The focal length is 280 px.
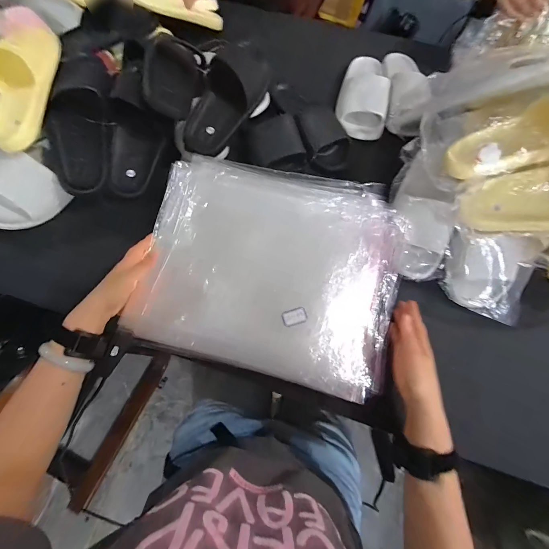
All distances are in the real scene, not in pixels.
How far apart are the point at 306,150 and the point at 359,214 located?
20.3 cm

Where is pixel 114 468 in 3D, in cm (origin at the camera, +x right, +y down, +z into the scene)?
(-59.5, 72.2, 104.5)

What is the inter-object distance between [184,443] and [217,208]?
18.04 inches

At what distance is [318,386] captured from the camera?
0.41 meters

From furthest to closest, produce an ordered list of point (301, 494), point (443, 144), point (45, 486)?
point (45, 486)
point (443, 144)
point (301, 494)

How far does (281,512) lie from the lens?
313mm

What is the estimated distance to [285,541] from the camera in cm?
26.5

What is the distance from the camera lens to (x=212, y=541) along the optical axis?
0.24 meters

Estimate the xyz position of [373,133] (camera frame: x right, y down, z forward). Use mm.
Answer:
(230, -325, 649)

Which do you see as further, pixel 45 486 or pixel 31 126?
pixel 45 486

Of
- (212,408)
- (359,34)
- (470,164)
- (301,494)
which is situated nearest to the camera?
(301,494)

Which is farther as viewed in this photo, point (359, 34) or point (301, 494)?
point (359, 34)

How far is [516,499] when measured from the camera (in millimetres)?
715

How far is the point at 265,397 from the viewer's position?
0.70 m

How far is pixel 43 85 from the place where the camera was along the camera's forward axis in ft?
1.53

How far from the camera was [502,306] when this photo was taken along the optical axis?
1.553ft

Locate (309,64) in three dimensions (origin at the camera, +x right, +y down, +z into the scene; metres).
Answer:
(0.162, -0.972, 1.300)

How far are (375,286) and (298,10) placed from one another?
1.29 metres

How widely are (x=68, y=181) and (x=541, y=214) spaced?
75.1 cm

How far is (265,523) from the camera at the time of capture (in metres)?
0.29

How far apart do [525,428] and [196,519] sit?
34.29 inches

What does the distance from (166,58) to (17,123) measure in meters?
0.29

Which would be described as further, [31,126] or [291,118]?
[291,118]
